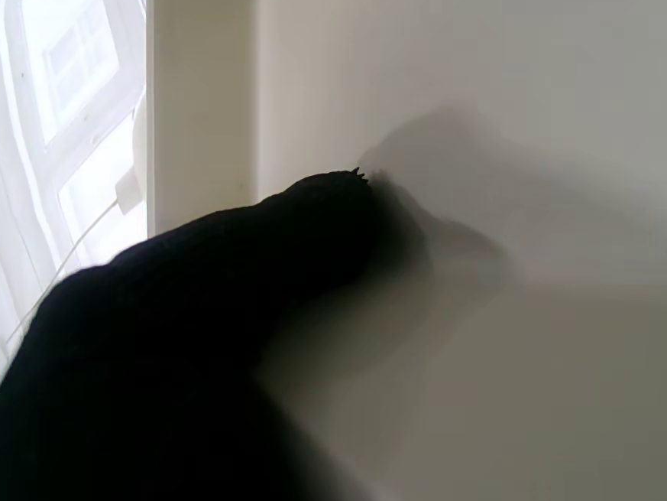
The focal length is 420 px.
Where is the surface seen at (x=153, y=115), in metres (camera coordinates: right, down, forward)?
(-0.067, -0.050, 0.152)

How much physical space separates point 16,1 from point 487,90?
0.570 m

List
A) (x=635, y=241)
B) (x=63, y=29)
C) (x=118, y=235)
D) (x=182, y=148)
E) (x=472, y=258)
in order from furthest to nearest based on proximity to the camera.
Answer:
1. (x=63, y=29)
2. (x=118, y=235)
3. (x=182, y=148)
4. (x=472, y=258)
5. (x=635, y=241)

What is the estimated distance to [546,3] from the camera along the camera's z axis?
91 mm

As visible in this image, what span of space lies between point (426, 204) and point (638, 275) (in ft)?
0.159

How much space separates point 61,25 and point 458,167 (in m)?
0.445

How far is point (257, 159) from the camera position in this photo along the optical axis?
0.164 m

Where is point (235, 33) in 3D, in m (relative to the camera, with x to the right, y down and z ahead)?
(-0.038, -0.084, 0.159)

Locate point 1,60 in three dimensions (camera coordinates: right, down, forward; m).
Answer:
(-0.374, -0.214, 0.452)

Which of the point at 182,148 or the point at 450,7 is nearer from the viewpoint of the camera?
the point at 450,7

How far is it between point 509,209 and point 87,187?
0.359m

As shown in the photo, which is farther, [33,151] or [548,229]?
[33,151]

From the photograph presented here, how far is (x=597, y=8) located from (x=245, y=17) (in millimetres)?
123

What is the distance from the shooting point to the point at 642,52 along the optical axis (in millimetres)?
81

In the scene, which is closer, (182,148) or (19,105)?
(182,148)

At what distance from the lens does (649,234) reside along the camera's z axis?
82 mm

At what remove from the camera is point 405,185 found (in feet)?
0.380

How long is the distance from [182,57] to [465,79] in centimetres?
10.7

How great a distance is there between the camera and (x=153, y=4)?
15.0 cm

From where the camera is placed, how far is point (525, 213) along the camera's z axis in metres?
0.096

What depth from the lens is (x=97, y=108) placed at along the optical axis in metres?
0.344

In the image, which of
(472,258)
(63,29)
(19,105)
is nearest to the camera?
(472,258)

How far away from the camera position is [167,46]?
152 mm
